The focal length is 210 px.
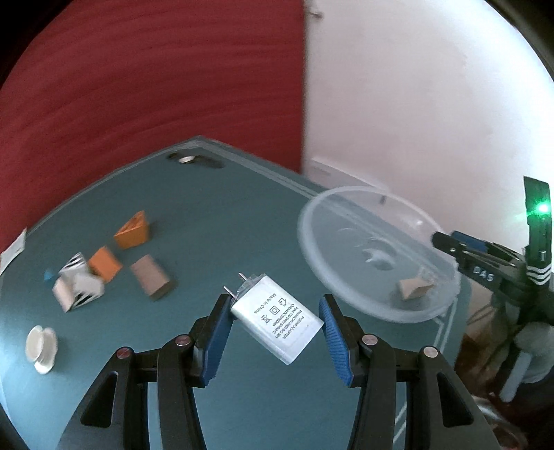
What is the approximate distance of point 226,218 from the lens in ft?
0.986

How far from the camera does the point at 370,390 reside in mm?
50

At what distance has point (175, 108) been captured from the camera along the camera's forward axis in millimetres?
475

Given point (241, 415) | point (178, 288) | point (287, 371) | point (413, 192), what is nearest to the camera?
point (241, 415)

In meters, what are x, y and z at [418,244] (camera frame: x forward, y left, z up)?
(0.279, -0.217, 0.000)

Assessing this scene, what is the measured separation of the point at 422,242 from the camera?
0.921 feet

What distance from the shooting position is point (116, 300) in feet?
0.634

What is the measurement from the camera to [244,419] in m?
0.128

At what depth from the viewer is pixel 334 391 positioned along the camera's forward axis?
0.481ft

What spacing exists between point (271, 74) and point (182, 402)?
890mm

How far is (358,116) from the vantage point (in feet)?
2.289

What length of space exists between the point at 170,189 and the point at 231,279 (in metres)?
0.246

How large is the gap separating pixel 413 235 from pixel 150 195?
0.465 m

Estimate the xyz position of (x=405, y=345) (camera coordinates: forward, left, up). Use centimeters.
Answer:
(17.5, -13.2, -10.5)

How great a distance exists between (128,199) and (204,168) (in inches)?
6.88

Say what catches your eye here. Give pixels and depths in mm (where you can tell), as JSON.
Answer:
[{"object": "white power adapter", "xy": [277, 318], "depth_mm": 101}, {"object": "brown block", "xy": [152, 277], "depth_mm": 206}, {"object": "tan block", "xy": [414, 287], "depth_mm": 207}, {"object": "clear plastic bowl", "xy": [350, 221]}]

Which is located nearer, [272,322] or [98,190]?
[272,322]
